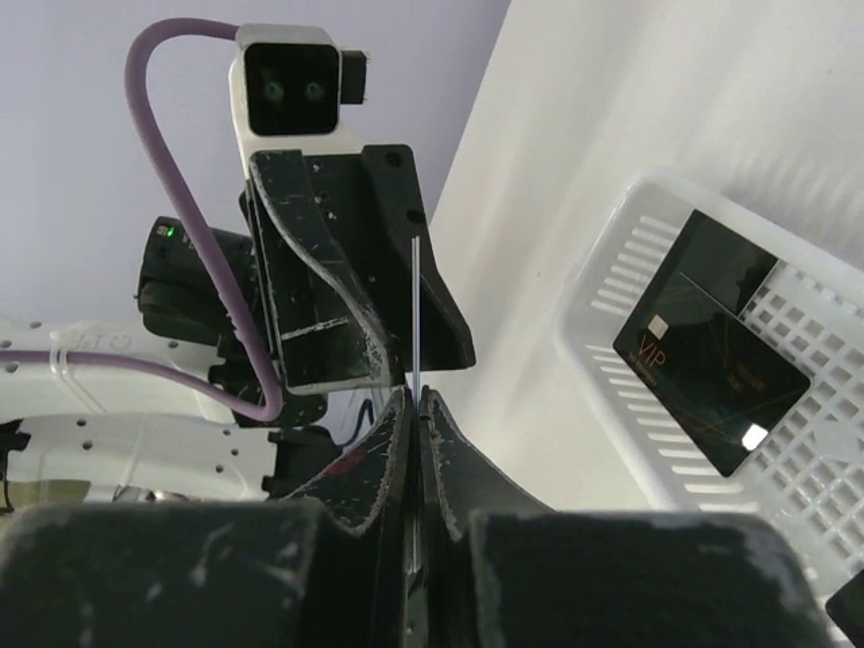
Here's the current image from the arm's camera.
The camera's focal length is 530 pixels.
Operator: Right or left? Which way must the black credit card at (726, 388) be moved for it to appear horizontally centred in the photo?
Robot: left
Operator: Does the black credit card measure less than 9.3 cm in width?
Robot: yes
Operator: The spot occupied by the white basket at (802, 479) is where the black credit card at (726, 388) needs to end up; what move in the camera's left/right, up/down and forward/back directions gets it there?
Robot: 1.0 cm to the right, 3.0 cm down, 3.3 cm back
